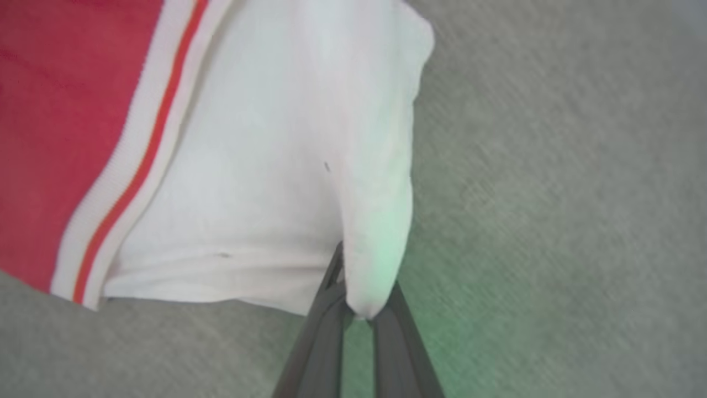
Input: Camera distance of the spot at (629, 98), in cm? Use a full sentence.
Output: The spot at (629, 98) sits 12.3 cm from the camera.
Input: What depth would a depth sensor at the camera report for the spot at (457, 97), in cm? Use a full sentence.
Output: The spot at (457, 97) is at a depth of 10.8 cm.
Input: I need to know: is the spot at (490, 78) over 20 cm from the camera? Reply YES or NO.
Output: NO
